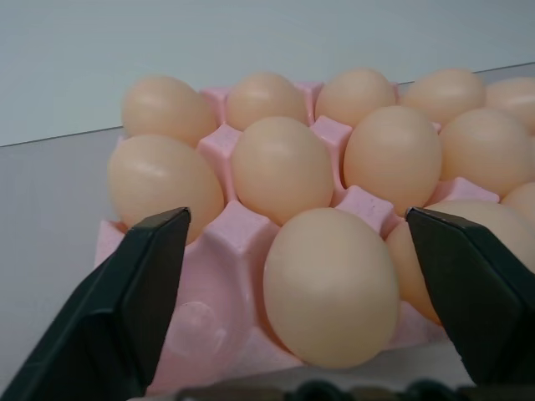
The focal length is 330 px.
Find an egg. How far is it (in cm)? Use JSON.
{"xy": [330, 287], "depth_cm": 8.4}
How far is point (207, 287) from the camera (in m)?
0.11
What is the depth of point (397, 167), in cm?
12.4
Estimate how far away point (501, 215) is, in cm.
10.4
